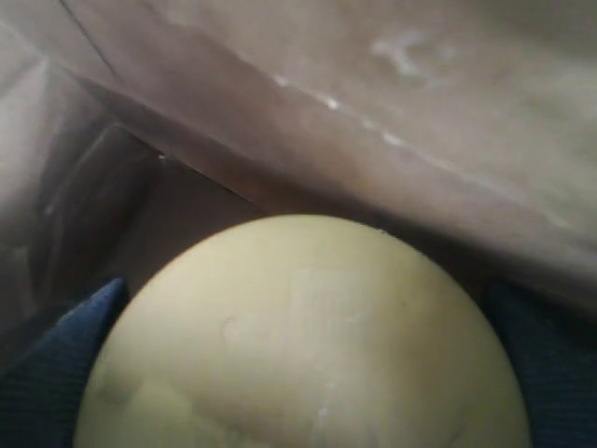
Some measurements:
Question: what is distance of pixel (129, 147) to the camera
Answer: About 22.6 cm.

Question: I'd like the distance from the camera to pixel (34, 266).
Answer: Looks like 21.3 cm.

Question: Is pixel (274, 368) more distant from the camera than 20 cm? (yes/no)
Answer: No

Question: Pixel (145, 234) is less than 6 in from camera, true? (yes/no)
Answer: No

